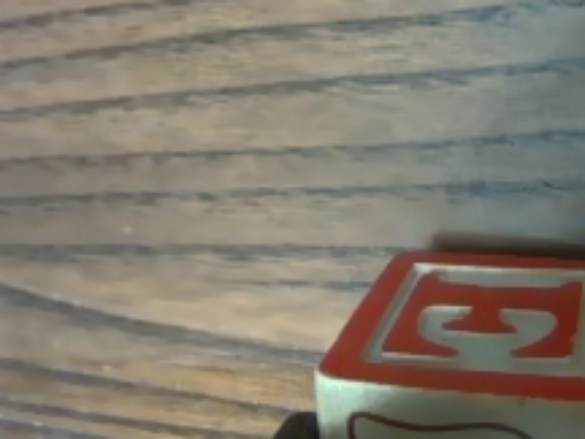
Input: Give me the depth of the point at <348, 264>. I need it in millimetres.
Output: Its depth is about 126 mm.
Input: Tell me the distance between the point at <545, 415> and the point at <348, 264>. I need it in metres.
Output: Just about 0.051 m.
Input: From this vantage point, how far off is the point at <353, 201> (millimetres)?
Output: It's about 124 mm away.
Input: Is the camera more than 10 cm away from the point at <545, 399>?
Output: nope
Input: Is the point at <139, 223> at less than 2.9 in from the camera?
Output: nope
